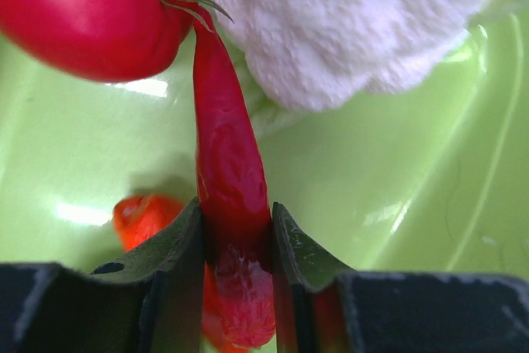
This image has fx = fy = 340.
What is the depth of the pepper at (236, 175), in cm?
12.2
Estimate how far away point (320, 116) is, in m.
0.188
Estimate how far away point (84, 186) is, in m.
0.182
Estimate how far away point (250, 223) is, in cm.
12.2
